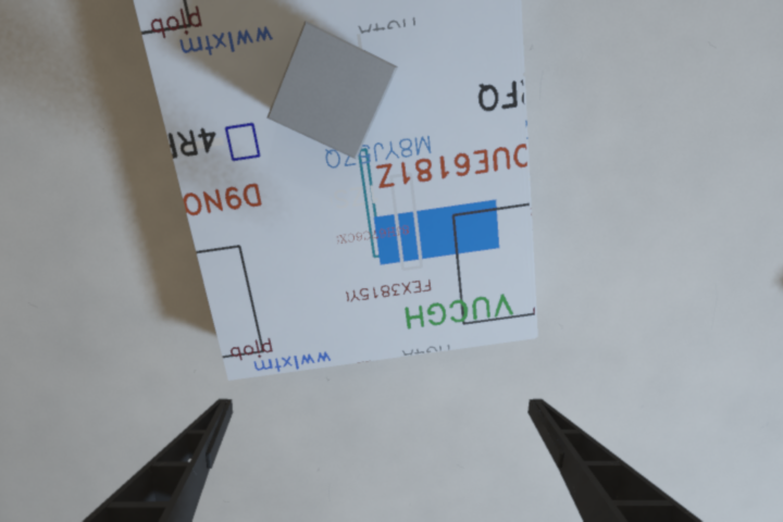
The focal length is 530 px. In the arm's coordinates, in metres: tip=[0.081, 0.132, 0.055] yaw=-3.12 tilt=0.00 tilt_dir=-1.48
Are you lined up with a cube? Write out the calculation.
Cube: pixel (331, 90)
Spot straight below the gripper: (373, 311)
Gap right in the image ≈ -0.016 m
Gap up in the image ≈ 0.089 m
Image right, in the arm's axes = (cos(yaw), sin(yaw)) = (cos(-3.12), sin(-3.12)) = (-1.000, -0.022)
Image up, in the arm's axes = (-sin(yaw), cos(yaw)) = (0.022, -1.000)
Move = gap right × image right + gap up × image up = -0.016 × (-1.000, -0.022) + 0.089 × (0.022, -1.000) = (0.018, -0.089) m
New position = tip + move = (0.081, 0.132) + (0.018, -0.089) = (0.099, 0.043) m
Length of the move = √(0.018² + (-0.089)²) = 0.091 m
Lined up (within 0.02 m)? 0.091 ≥ 0.02, so no
